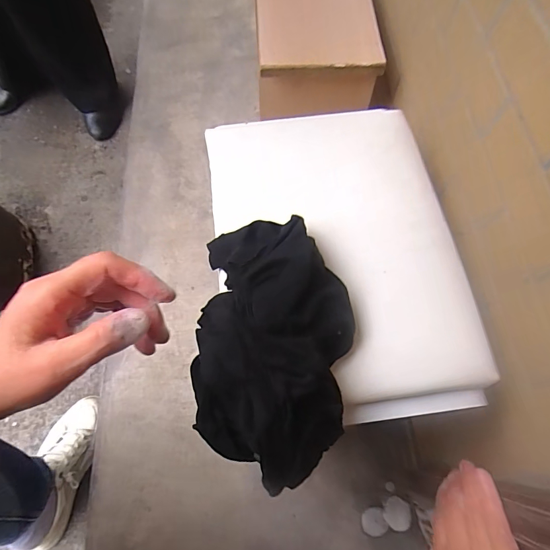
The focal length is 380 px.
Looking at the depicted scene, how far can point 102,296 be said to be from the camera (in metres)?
0.25

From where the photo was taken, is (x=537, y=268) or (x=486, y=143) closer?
(x=537, y=268)

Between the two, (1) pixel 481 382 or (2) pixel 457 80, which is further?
(2) pixel 457 80

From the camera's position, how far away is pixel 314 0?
0.50 meters

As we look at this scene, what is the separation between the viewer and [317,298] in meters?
0.27

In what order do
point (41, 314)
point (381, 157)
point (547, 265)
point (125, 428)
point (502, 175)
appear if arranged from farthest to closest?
1. point (125, 428)
2. point (381, 157)
3. point (502, 175)
4. point (547, 265)
5. point (41, 314)

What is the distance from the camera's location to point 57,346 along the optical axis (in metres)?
0.22

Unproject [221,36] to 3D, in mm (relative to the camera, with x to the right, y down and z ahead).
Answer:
(-149, -658, 1037)

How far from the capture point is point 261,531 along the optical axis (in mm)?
570

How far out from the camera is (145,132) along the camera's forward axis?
0.90 metres

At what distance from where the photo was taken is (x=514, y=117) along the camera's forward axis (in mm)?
318

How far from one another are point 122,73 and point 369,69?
1.00 m

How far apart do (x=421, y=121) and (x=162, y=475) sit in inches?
25.65

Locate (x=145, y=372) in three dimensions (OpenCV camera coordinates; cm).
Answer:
(-23.0, 17.3, 66.5)

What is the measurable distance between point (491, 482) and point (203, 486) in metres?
0.43

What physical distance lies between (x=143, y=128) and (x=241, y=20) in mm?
428

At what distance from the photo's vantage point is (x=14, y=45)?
933 millimetres

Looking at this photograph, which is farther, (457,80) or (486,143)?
(457,80)

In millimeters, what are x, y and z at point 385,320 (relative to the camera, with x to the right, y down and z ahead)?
(94, 39, 321)

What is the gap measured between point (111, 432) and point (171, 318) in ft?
0.69

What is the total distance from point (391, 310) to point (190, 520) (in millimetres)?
488

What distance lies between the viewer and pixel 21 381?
21.4 centimetres

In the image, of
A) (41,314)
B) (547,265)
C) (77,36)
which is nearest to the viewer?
(41,314)
